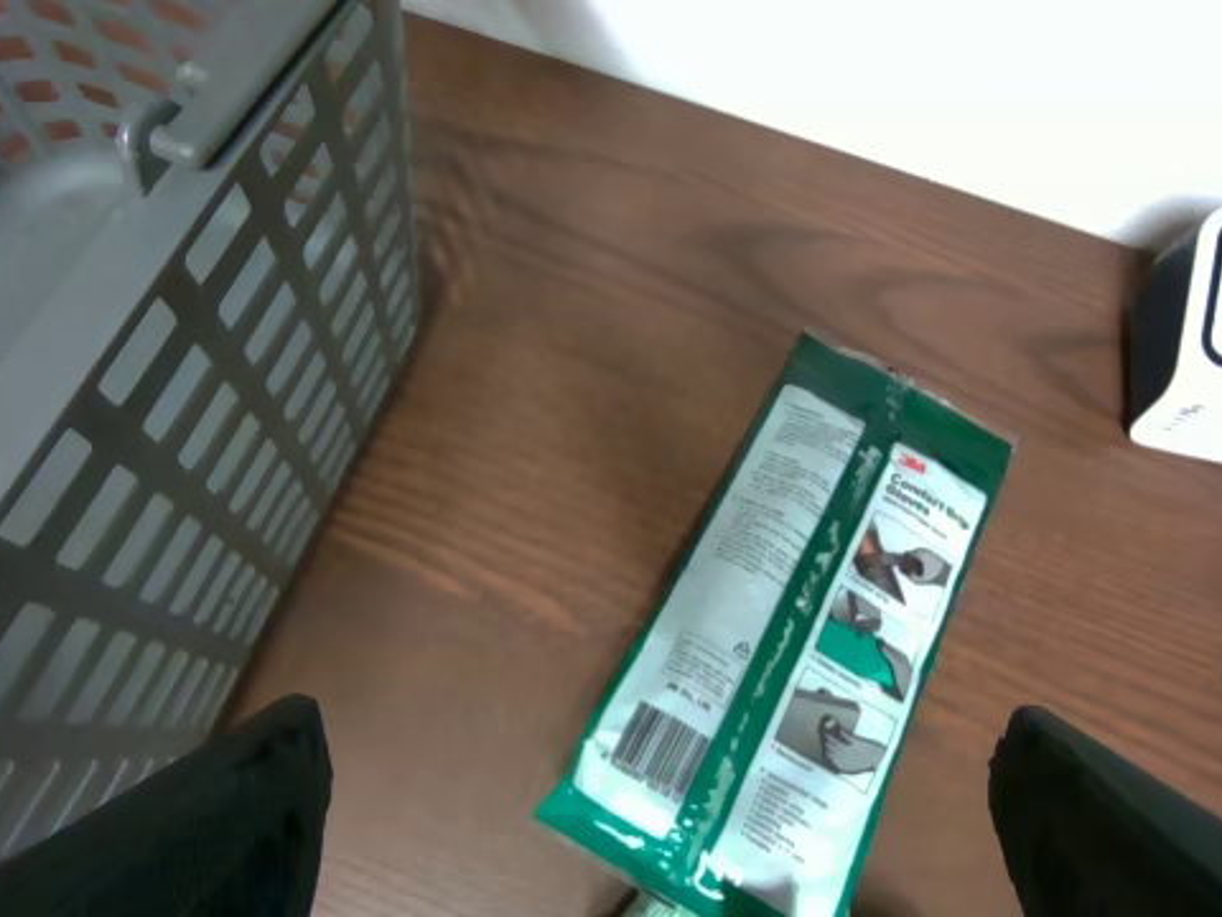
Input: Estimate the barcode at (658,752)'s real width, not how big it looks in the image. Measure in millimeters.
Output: Maybe 33 millimeters.
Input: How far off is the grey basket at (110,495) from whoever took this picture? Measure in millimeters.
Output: It's 199 millimeters away.
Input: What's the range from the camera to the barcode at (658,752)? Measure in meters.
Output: Depth: 0.363 meters.
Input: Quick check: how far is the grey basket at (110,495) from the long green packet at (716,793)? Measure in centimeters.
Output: Estimated: 26.2 centimeters.
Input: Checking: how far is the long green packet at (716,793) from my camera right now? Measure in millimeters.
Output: 359 millimeters from the camera.
